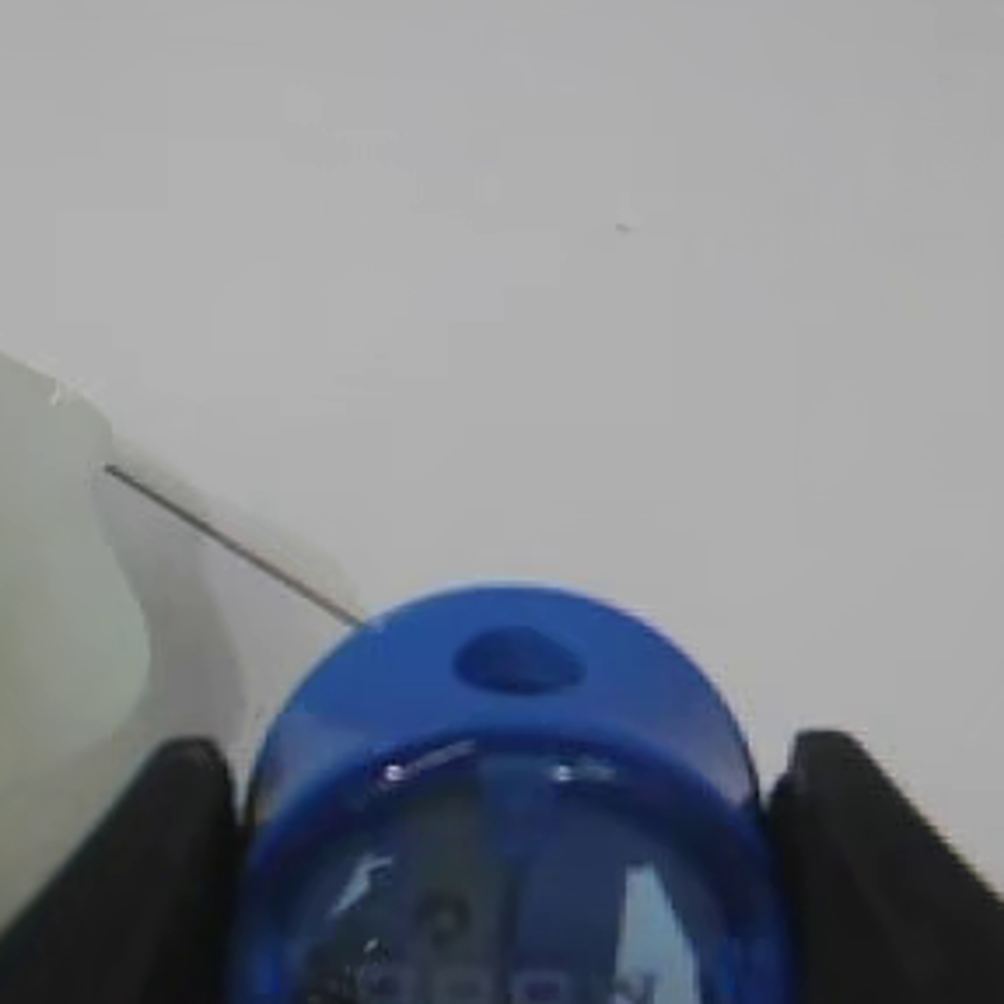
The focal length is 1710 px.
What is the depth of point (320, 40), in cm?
59.9
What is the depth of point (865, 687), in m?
0.358
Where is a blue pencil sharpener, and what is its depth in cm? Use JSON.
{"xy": [515, 960], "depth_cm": 10.5}
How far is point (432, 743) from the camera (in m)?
0.104
